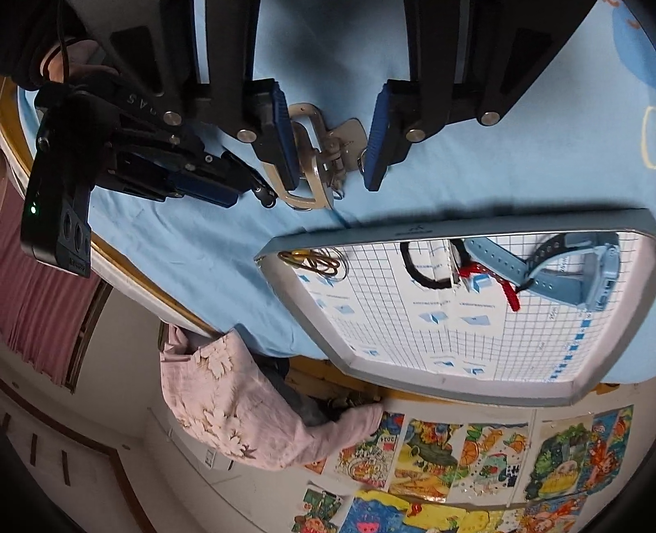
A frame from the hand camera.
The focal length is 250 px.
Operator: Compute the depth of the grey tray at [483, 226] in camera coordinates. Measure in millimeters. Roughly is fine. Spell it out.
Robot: One hundred twenty-four millimetres
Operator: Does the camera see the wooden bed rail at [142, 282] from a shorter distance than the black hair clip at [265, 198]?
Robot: No
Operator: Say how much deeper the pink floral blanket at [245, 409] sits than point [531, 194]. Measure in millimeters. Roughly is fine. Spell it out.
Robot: Three hundred twenty-eight millimetres
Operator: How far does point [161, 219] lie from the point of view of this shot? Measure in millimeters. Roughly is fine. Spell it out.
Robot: Two hundred five millimetres
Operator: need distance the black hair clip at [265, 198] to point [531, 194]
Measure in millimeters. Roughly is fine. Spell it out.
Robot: One hundred eighty-two millimetres
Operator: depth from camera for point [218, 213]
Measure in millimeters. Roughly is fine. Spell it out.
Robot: Two hundred fifteen millimetres
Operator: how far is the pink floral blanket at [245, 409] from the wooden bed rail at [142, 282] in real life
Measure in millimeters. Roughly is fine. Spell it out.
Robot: Three hundred thirty-five millimetres
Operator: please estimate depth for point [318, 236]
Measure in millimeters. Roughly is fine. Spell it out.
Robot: Two hundred two millimetres
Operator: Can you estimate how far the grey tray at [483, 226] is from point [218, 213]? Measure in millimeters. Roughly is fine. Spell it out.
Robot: Two hundred twelve millimetres
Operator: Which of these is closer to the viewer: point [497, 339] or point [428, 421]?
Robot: Point [497, 339]
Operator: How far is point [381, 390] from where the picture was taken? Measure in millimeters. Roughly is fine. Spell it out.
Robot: Nine hundred seventy-one millimetres
